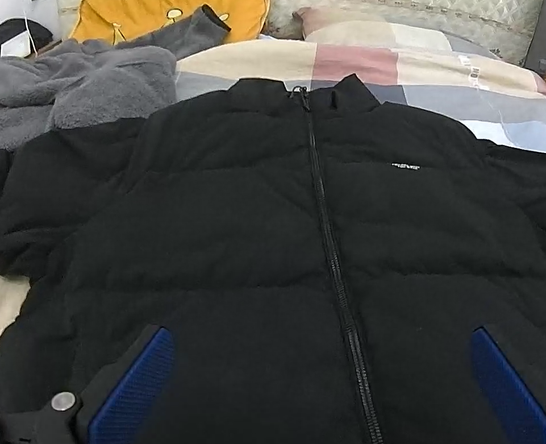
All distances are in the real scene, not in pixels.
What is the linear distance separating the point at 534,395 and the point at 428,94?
2.182 feet

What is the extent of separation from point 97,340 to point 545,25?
61.59 inches

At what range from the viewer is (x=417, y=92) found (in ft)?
2.012

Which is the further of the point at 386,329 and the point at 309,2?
the point at 309,2

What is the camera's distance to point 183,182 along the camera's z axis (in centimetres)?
35.2

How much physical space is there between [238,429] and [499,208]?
0.329 m

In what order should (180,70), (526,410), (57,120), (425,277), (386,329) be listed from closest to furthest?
(526,410) → (386,329) → (425,277) → (57,120) → (180,70)

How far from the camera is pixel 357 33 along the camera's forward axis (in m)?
0.779

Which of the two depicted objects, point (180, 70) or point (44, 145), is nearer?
point (44, 145)

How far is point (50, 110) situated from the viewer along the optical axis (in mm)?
488

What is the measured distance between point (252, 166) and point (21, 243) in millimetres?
257

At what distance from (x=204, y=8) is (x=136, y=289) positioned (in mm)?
776

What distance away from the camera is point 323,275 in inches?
10.08

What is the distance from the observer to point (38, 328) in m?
0.227

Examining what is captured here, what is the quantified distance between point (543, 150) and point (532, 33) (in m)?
0.864

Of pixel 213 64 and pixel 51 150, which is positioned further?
pixel 213 64

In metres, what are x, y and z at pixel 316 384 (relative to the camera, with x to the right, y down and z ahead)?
(0.023, 0.091, 0.181)

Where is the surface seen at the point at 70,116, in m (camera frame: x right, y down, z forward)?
(-0.290, -0.146, 0.420)

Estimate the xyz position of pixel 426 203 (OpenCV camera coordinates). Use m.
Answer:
(0.147, -0.018, 0.315)

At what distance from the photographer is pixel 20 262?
0.275 m

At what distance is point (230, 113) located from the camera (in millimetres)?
425

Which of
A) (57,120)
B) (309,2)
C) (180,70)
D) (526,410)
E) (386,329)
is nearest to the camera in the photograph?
(526,410)

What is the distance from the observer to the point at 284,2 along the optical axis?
0.932m
